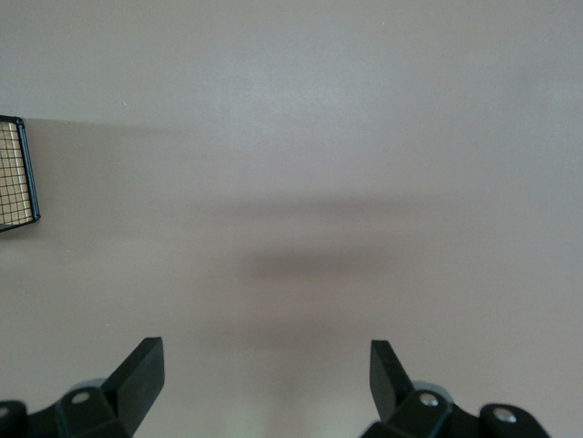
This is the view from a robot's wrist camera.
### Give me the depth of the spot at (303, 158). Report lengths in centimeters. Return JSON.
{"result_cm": 53.2}

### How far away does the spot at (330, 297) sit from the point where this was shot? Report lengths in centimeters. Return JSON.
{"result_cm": 57.8}

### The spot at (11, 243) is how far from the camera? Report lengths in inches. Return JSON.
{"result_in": 22.1}

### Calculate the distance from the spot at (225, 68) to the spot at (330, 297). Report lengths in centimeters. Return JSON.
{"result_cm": 38.5}

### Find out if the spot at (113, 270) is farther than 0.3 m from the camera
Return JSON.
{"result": true}

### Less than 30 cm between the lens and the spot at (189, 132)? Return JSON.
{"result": false}

